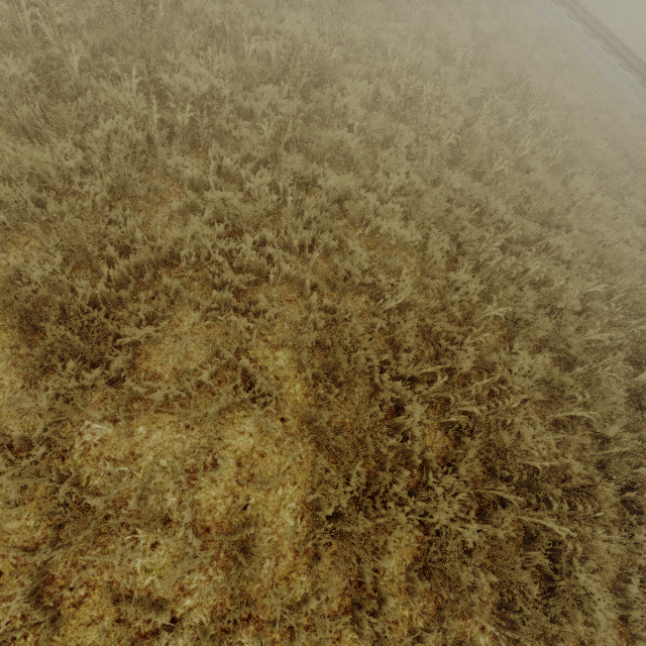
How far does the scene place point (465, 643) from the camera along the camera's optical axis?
312cm

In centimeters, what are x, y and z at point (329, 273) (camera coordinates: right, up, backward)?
(10, 73, -475)

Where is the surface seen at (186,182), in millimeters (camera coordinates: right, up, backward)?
(-1770, 1822, -4180)

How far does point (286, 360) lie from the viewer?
13.0ft

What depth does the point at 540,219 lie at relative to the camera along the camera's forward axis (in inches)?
256

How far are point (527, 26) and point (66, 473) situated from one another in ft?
61.4

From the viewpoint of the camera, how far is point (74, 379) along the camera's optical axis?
2.81 metres

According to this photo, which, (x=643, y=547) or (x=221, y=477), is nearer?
(x=221, y=477)

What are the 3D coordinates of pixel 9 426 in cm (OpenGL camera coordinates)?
(-279, -92, -288)

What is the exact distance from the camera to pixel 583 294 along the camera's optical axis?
6152 mm

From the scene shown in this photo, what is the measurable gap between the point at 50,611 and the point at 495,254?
6601 mm

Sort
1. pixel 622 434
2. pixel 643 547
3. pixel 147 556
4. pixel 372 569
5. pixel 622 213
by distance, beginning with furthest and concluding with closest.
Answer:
pixel 622 213 > pixel 622 434 > pixel 643 547 > pixel 372 569 > pixel 147 556

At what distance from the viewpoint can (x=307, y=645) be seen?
9.53 ft

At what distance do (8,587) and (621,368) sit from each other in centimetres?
764

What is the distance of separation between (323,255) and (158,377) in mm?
2753

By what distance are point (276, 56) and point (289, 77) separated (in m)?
0.38

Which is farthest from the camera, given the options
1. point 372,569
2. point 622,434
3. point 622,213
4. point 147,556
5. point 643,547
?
point 622,213

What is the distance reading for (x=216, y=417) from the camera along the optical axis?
330 centimetres

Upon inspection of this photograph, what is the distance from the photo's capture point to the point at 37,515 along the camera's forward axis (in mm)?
2461

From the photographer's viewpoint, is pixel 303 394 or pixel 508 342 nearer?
pixel 303 394

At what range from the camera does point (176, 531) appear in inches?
116

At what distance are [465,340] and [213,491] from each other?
3.55 meters
